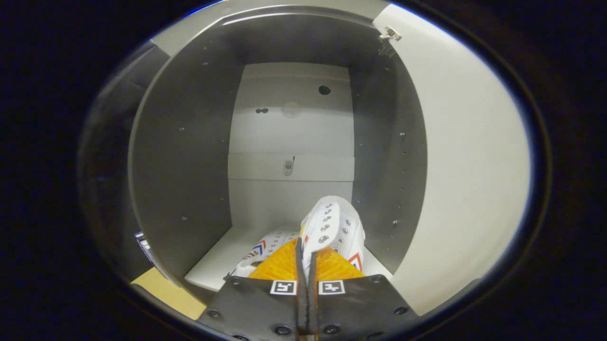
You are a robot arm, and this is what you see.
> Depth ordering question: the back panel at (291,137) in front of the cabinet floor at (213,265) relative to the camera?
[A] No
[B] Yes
A
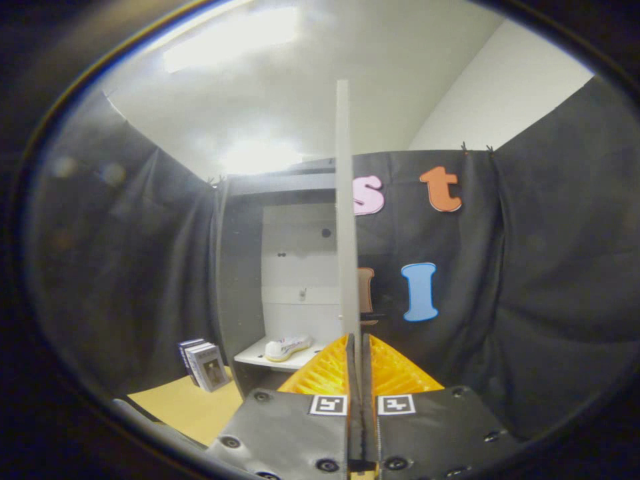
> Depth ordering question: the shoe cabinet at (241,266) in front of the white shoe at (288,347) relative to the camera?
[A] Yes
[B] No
B
